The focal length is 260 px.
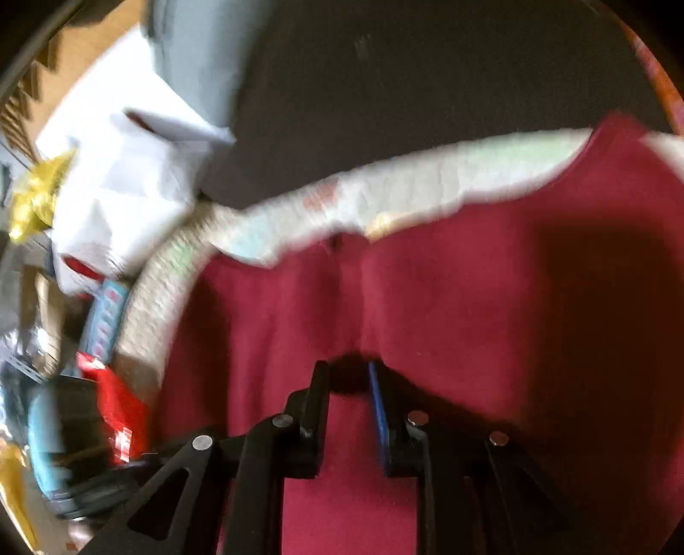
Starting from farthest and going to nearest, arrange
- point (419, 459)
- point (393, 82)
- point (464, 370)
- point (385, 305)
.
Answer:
point (393, 82) → point (385, 305) → point (464, 370) → point (419, 459)

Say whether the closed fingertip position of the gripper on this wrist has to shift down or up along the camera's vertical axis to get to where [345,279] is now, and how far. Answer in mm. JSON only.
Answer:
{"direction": "up", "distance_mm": 50}

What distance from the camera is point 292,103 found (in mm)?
199

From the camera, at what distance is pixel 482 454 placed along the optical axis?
6.1 centimetres

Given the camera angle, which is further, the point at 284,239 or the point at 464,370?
the point at 284,239

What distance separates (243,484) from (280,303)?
0.132m

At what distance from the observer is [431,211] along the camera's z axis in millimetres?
152

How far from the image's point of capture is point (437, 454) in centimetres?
5.8

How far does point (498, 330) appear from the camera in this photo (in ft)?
0.285

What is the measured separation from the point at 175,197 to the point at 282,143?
0.867ft

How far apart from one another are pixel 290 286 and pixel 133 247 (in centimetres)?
45.4

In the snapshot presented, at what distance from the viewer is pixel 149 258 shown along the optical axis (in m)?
0.446

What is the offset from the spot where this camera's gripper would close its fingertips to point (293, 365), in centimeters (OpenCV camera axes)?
(-2.9, -0.1, 1.5)

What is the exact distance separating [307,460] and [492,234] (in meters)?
0.112

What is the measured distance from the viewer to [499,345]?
3.33 inches

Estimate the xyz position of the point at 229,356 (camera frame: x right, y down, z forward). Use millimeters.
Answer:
(-85, 41, 183)

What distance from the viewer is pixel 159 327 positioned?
41.5 cm

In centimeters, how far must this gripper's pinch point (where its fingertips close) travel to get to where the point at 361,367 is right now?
1.2

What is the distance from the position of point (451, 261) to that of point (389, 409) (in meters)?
0.068

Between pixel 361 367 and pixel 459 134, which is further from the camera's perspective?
pixel 459 134

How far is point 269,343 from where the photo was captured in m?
0.166

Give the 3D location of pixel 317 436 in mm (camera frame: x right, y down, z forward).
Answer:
(-8, 40, 72)

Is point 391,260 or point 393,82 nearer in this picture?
point 391,260

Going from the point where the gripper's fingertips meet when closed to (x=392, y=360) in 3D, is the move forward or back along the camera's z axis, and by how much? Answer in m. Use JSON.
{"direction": "back", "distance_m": 0.020}

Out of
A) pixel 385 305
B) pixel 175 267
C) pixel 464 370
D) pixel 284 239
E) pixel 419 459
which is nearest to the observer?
pixel 419 459

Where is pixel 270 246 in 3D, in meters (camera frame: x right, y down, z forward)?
(-0.075, -0.057, 0.262)

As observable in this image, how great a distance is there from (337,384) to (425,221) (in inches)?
3.68
